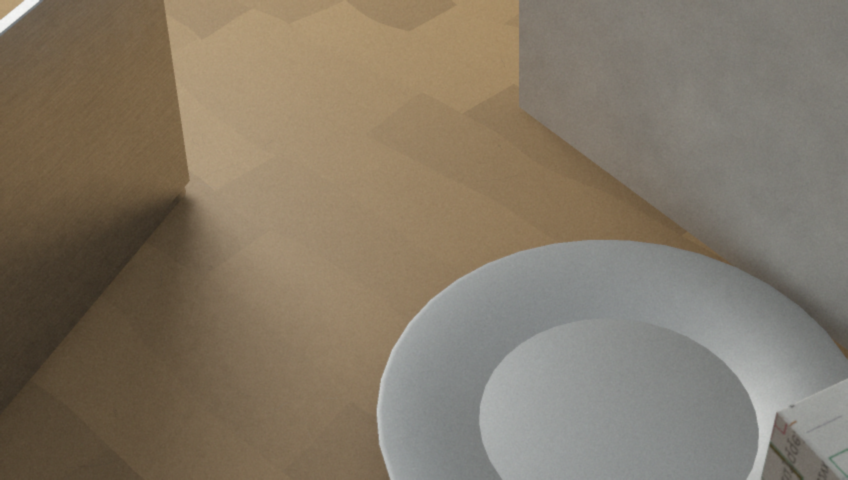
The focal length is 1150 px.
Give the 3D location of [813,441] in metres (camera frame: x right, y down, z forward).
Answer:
(0.119, 0.061, 0.349)

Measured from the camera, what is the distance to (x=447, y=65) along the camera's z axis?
35.20 inches

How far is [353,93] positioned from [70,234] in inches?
10.97

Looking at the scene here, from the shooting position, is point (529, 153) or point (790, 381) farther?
point (529, 153)

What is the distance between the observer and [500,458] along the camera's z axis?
0.60 metres

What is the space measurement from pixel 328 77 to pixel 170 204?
0.18 metres

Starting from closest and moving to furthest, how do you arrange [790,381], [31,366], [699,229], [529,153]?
1. [790,381]
2. [31,366]
3. [699,229]
4. [529,153]

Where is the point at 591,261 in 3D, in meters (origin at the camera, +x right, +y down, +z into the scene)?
(0.102, 0.013, 0.699)

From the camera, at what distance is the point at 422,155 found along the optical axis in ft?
2.66

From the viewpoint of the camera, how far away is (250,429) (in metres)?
0.63

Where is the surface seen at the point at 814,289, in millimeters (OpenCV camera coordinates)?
(223, 28, 656)

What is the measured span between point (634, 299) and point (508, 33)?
0.32 m

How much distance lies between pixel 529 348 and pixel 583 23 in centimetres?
21.9

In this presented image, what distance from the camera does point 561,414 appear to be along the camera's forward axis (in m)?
0.62

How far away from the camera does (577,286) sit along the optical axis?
2.259 ft

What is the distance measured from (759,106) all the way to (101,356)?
0.41 meters

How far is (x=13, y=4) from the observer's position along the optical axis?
1.00 metres

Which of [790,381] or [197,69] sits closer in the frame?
[790,381]

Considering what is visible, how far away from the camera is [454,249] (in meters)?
0.73

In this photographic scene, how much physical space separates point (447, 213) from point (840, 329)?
0.26 m

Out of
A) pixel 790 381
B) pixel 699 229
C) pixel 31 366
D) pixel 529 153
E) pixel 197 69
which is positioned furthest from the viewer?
pixel 197 69

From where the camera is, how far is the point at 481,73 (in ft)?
2.90
